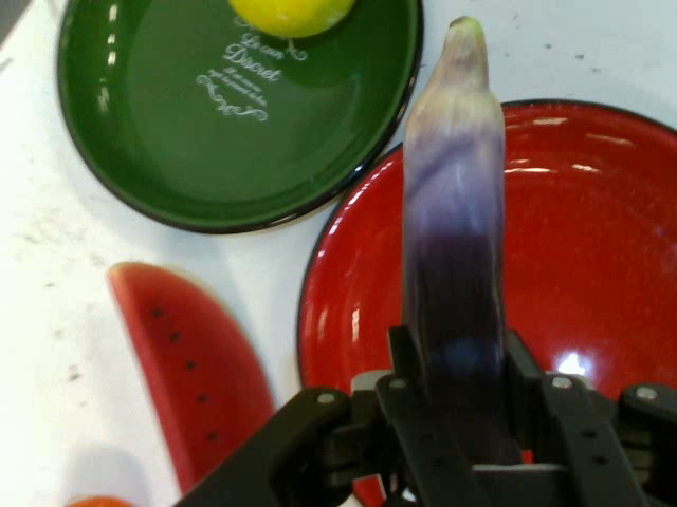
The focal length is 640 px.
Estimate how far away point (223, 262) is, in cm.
39.3
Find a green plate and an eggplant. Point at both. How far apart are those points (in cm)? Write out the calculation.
Green plate: at (160, 147), depth ≈ 40.6 cm
Eggplant: at (456, 211), depth ≈ 15.5 cm
Difference across the image ≈ 15.2 cm
Depth difference = 40.6 − 15.5 = 25.1 cm
Distance = √(difference across the image² + depth difference²) = √(15.2² + 25.1²) = 29.3 cm
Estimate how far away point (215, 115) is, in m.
0.403
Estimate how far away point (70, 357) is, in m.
0.407
